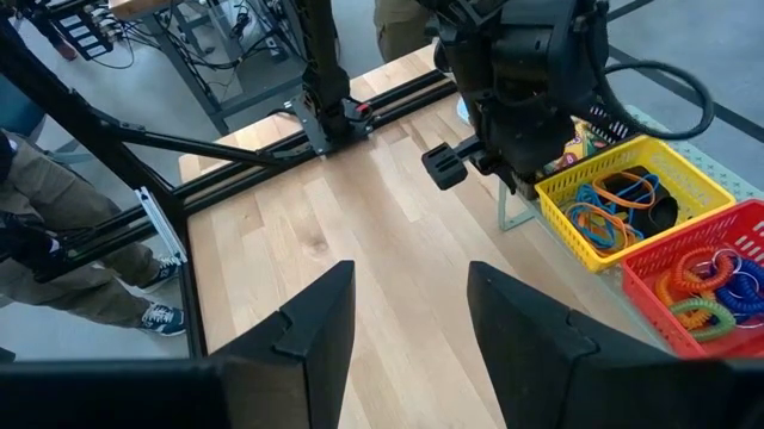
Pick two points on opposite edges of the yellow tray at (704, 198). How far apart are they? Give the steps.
Real span ≈ 15.8 cm
Edges: (557, 232), (691, 166)
Apparent span = √((691 − 557)² + (232 − 166)²) = 149 px
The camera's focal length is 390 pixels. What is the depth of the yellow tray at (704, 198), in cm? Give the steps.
Depth = focal length × real span ÷ apparent span = 390 × 15.8 ÷ 149 = 41.4 cm
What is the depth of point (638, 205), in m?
0.421
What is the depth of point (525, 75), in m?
0.305
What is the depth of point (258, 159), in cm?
74.4
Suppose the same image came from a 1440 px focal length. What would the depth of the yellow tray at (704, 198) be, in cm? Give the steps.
Depth = focal length × real span ÷ apparent span = 1440 × 15.8 ÷ 149 = 152.7 cm
